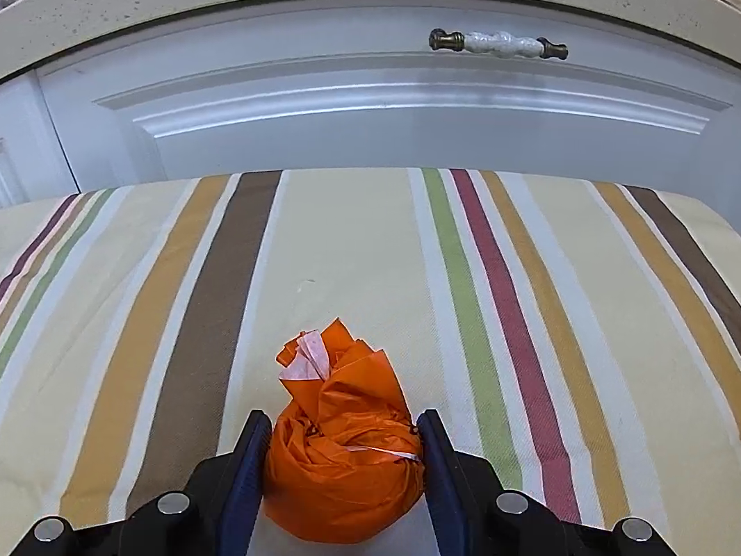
Could you tell me whether the knotted orange bag at (342, 477) would fit into a gap 2 cm wide? Write 1 for yes and 0 for no.
0
Work out whether the knotted orange bag at (342, 477) or the striped cloth at (60, 355) is the more distant one.
The striped cloth
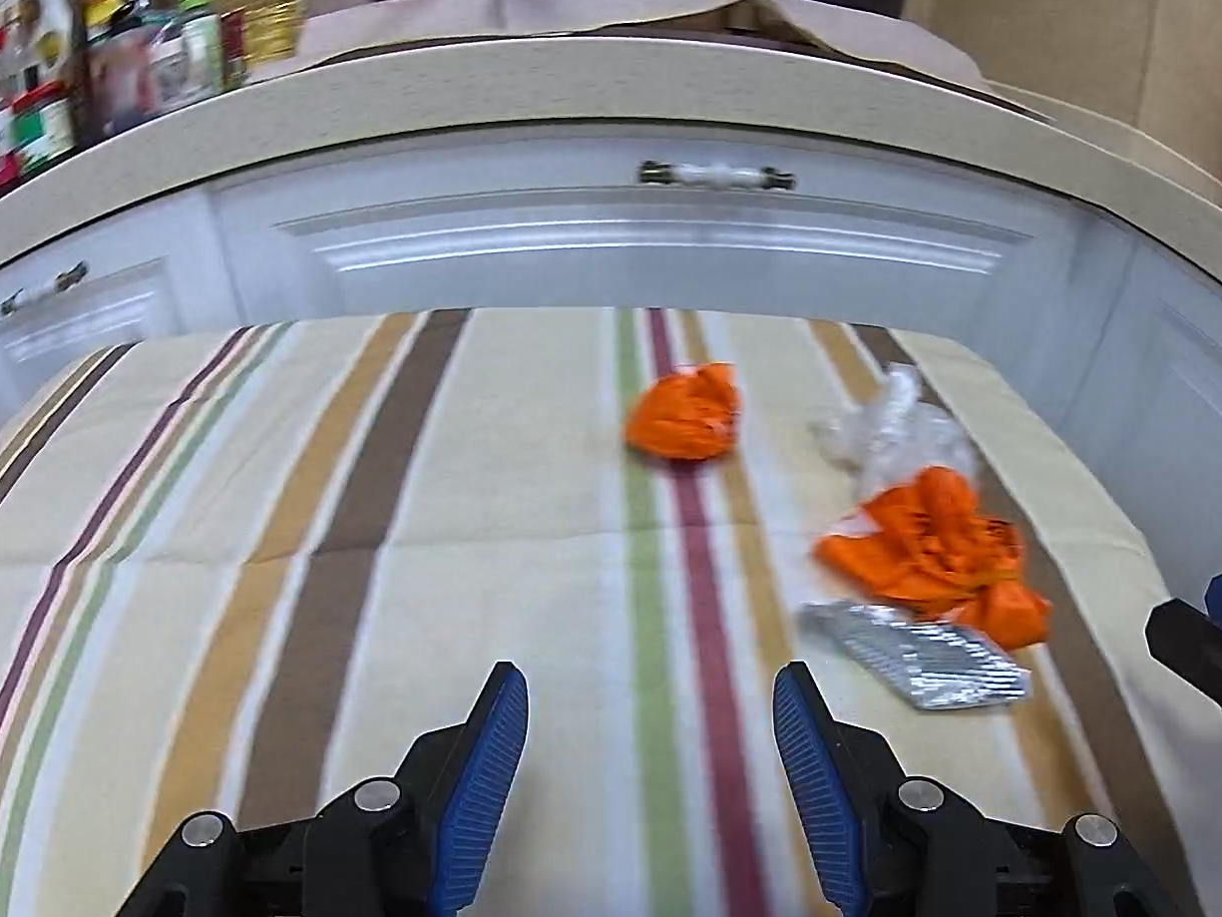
Could you tell me whether the orange plastic bag at (686, 414) would fit into a gap 2 cm wide? Write 1 for yes and 0 for no.
0
Work out whether the striped cloth at (253, 559) or the foil wrapper at (941, 667) is the more distant one.
The striped cloth
